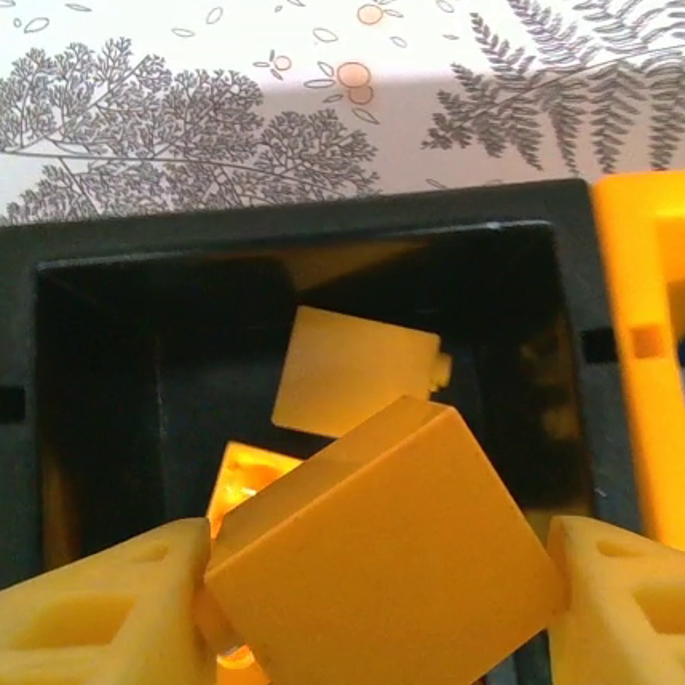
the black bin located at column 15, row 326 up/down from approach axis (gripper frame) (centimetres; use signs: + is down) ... -2.1
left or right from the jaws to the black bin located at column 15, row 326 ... left
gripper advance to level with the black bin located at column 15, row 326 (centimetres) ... 3.4
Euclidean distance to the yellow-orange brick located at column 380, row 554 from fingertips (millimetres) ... 16
